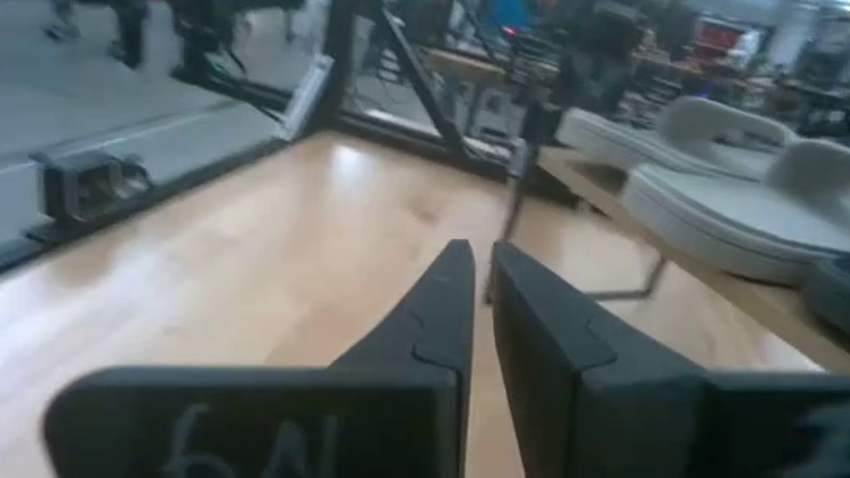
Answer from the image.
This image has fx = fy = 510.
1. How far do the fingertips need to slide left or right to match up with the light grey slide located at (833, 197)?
right: 23.6 cm
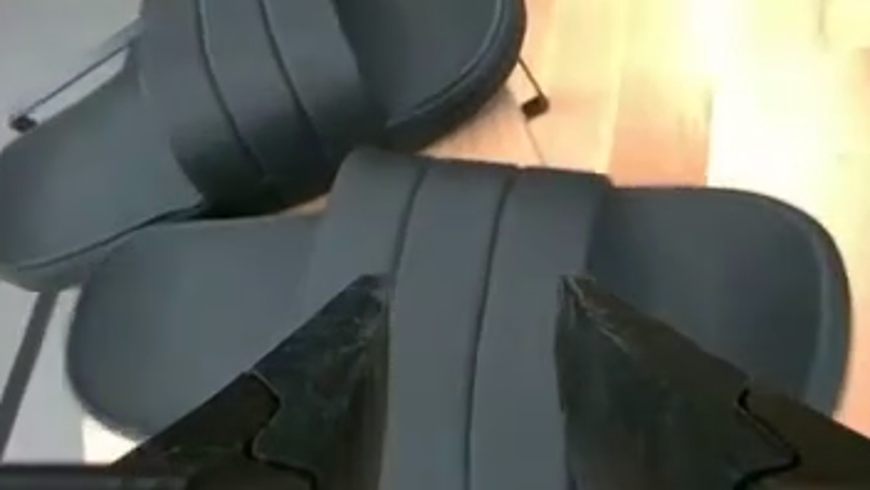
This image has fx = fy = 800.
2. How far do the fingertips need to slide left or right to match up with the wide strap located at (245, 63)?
left: 5.9 cm
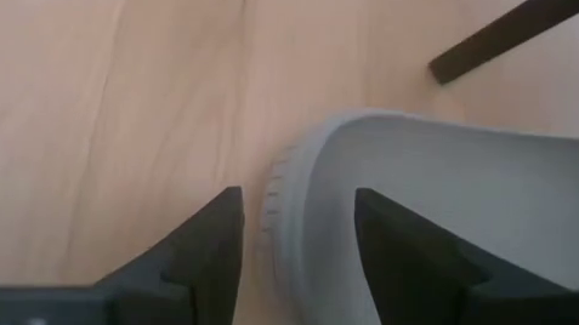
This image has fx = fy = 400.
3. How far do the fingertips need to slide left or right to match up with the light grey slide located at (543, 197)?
right: 9.3 cm
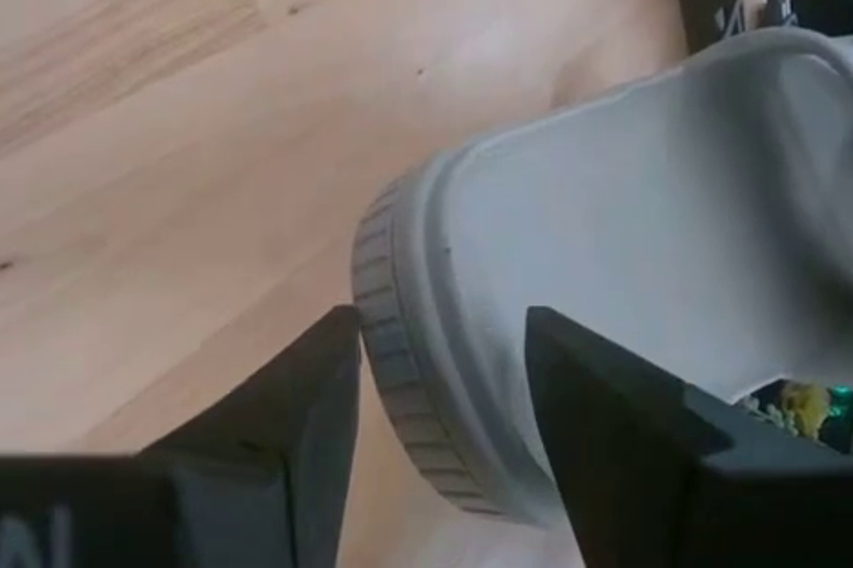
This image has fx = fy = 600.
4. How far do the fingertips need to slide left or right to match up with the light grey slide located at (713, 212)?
right: 8.8 cm
